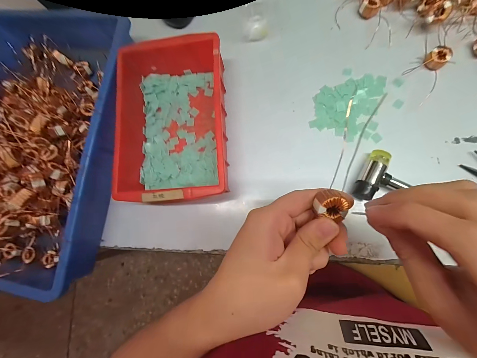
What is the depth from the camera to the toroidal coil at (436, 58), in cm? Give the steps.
Edge pixels: (425, 67), (450, 48)
True size parallel to the image plane ≈ 3.9 cm
Size in pixels = sqrt((450 - 425)^2 + (67 - 48)^2) = 31 px
Focal length ≈ 210 px
Distance from the camera = focal length * true size / size in pixels = 210 * 3.9 / 31 = 26.4 cm
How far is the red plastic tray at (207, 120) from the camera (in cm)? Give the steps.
Edge pixels: (170, 37), (170, 202)
True size parallel to the image plane ≈ 21.1 cm
Size in pixels = 202 - 37 = 165 px
Distance from the camera = focal length * true size / size in pixels = 210 * 21.1 / 165 = 26.9 cm
